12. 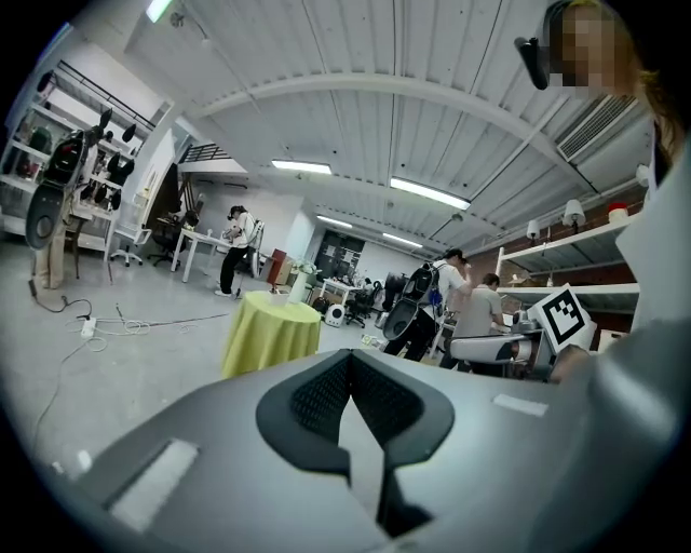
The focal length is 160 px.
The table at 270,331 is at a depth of 0.75 meters.
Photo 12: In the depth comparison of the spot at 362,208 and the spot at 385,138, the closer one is the spot at 385,138.
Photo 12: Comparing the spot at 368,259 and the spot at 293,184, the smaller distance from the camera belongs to the spot at 293,184.
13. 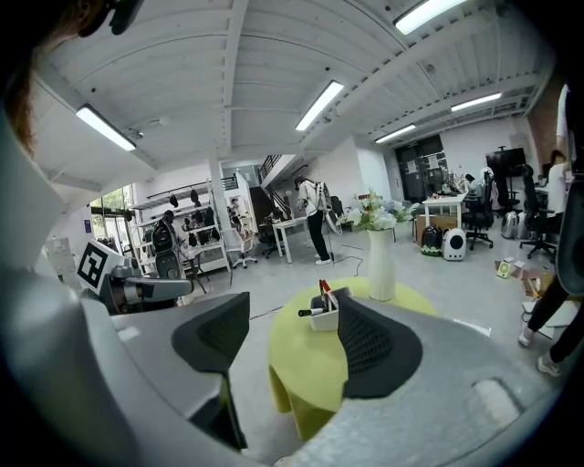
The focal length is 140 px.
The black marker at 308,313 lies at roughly 0.31 meters from the camera.
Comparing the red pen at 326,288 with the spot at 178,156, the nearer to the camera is the red pen at 326,288.
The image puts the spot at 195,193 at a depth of 2.37 meters.
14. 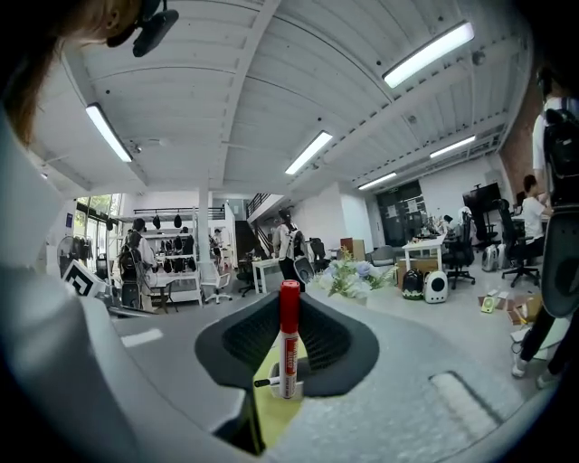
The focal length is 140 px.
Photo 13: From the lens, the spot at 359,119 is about 2.63 meters away.
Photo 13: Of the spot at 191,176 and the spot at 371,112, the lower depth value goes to the spot at 371,112.
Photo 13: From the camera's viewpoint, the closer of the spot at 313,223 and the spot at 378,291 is the spot at 378,291.
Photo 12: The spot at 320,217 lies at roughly 4.94 meters from the camera.
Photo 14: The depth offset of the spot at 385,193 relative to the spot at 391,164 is 1.27 meters.
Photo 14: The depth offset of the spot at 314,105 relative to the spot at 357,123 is -0.33 meters.
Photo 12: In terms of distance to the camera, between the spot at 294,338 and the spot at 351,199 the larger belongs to the spot at 351,199.
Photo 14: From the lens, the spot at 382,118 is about 1.57 meters away.
